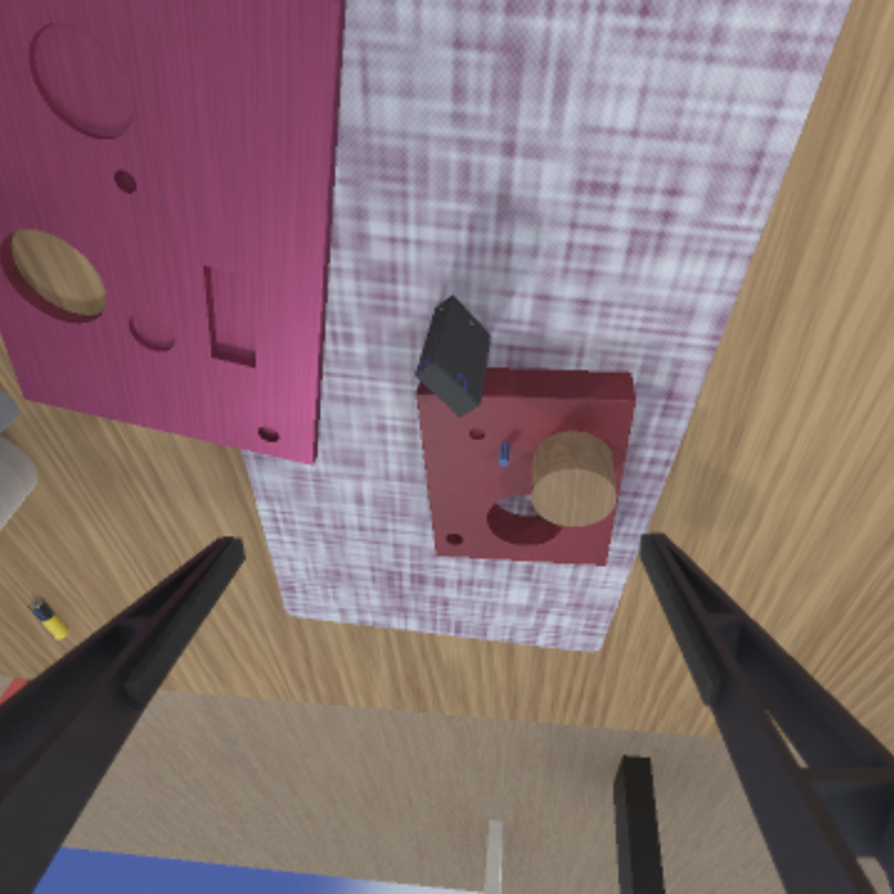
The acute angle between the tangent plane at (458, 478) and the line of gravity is 90 degrees.
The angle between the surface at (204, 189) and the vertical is 90 degrees.
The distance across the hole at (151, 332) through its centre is 0.022 m.
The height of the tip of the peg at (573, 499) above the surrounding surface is 0.025 m.
